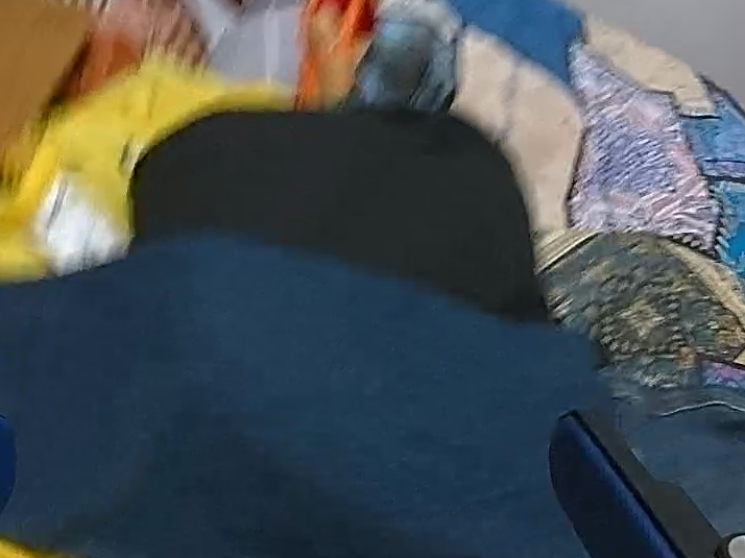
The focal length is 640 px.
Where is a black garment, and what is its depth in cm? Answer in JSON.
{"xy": [416, 198], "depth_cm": 32.5}
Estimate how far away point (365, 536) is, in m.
0.221
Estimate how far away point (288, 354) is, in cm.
24.5
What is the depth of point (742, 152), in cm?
61.2
